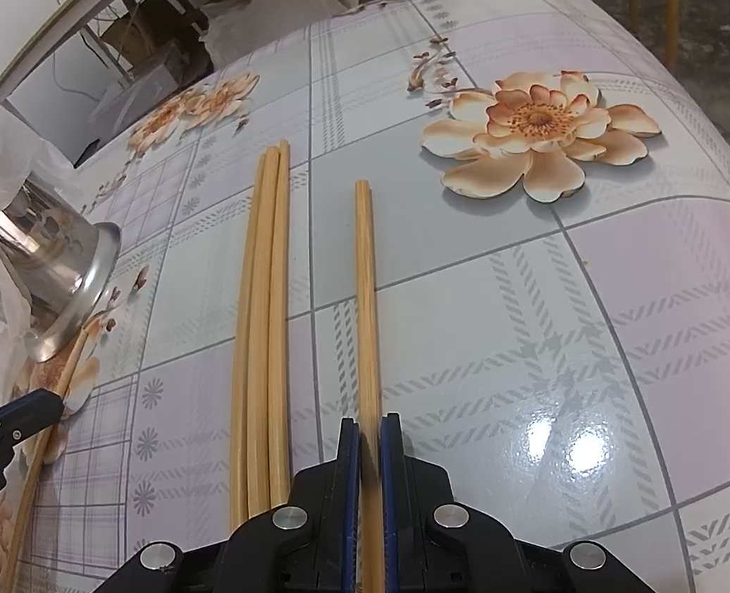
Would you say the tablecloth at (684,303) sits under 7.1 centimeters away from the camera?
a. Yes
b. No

b

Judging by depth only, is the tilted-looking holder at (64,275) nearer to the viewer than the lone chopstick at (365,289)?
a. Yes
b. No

b

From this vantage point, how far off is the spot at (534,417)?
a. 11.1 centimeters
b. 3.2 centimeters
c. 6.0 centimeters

a

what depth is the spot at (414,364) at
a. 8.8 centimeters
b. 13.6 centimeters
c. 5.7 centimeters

b

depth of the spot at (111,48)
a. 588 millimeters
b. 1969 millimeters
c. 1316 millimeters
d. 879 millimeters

c

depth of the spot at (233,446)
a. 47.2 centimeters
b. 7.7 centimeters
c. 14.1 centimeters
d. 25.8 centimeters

c

